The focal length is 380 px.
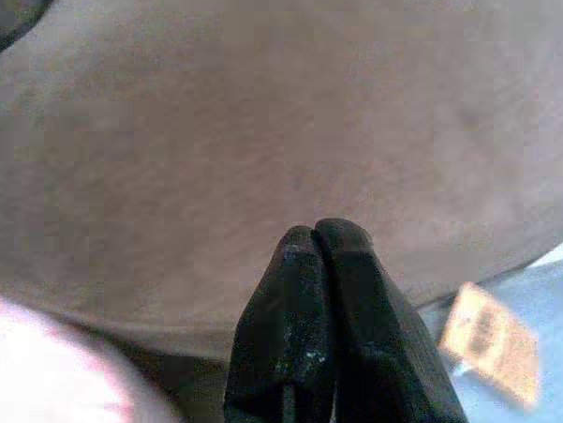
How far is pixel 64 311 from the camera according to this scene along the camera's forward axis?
0.23 m

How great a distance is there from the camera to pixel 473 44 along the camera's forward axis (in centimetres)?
26.8

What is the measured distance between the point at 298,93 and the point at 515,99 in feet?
0.47

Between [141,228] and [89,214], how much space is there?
36mm

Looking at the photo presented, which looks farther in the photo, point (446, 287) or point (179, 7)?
point (179, 7)

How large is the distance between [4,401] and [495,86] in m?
0.36

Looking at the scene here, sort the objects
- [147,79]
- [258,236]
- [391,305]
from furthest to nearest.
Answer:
[147,79]
[258,236]
[391,305]

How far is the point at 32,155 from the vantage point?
0.26 metres

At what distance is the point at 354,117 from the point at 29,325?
245 mm

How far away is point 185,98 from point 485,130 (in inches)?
7.72

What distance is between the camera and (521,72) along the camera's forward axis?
0.26m

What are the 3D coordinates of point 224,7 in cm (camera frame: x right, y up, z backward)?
(-4.6, 16.5, -30.6)

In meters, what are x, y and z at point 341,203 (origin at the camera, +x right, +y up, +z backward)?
(0.035, 0.005, -0.223)

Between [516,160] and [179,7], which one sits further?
[179,7]

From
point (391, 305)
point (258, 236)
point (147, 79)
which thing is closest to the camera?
point (391, 305)

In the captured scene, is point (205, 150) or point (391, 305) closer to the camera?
point (391, 305)

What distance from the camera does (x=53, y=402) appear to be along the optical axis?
0.22m

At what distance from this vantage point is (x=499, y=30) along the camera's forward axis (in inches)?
10.81

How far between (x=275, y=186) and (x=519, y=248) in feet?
0.50

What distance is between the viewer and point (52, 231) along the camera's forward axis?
23.5cm

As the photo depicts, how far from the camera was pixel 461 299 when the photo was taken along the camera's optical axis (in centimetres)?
21.8

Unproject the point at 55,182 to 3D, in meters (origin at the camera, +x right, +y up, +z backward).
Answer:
(-0.144, 0.019, -0.244)

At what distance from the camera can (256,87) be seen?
253mm
